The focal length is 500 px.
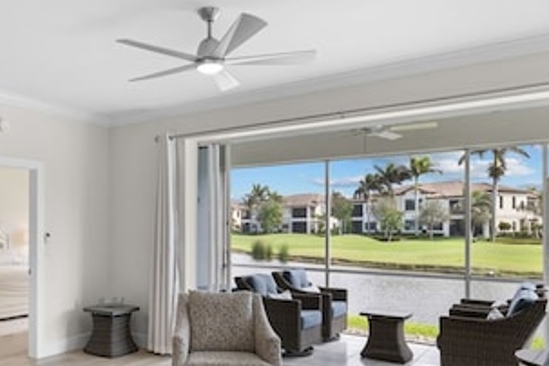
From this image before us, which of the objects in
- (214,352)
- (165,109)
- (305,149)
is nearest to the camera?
(214,352)

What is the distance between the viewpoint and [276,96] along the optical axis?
5.03 meters

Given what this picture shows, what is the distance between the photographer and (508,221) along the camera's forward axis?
705 cm

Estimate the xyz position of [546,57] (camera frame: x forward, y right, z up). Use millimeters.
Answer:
(4212, 1823, 851)

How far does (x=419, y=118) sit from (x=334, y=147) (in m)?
2.52

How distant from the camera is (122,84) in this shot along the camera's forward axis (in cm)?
456

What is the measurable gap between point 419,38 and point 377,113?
0.76 meters

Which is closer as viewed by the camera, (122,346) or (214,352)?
(214,352)

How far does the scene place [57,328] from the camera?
4991 millimetres

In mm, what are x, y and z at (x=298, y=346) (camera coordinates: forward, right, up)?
(5430, 219, -1772)

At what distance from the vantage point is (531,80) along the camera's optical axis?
4.22m

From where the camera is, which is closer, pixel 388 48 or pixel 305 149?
pixel 388 48

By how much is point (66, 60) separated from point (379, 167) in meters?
5.00

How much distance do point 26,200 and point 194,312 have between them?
6.04 metres

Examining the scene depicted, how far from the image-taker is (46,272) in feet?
16.1

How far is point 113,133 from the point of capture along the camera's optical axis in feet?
19.5

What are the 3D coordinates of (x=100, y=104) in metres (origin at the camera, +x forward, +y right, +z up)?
(5.22, -1.88, 0.85)

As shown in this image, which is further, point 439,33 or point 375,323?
point 375,323

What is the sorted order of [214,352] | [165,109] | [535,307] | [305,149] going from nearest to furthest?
[214,352] → [535,307] → [165,109] → [305,149]

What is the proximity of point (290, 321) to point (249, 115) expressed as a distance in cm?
222

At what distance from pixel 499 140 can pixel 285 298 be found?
3190mm

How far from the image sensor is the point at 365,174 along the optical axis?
7708mm

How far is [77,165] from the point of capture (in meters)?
5.43
